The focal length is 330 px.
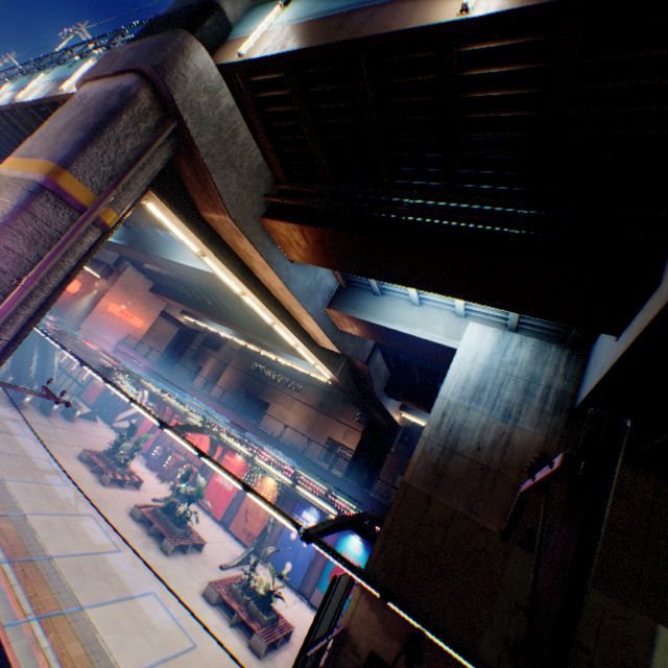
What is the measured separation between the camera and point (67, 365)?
3528 cm

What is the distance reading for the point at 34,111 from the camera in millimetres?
15273

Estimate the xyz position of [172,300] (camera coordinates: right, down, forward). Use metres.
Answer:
(-18.18, -3.82, 37.66)

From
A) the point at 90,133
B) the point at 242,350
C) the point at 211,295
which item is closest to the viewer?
the point at 90,133

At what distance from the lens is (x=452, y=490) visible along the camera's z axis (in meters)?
9.95

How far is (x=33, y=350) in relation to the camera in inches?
1254

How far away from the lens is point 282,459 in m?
17.6

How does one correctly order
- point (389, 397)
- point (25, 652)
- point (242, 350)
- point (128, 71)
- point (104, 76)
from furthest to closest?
point (242, 350)
point (389, 397)
point (25, 652)
point (104, 76)
point (128, 71)

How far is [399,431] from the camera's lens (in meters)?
32.7

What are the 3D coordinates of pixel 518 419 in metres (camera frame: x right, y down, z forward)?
(5.62, 2.59, 10.19)

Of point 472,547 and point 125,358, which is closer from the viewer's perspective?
point 472,547

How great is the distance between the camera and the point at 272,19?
8.00 m

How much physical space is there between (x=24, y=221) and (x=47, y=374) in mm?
34576

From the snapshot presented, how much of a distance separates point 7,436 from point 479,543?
26.3 meters

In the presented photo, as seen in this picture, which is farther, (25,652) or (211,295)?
(211,295)

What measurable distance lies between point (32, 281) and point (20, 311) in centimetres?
81

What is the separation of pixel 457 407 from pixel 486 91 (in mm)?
8496

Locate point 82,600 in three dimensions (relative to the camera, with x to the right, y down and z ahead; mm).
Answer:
(-9025, 9587, 12008)

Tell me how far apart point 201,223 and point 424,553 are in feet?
38.7

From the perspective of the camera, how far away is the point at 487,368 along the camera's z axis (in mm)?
11180

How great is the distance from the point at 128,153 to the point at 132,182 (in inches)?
22.8

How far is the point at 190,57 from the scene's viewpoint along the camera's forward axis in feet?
24.7
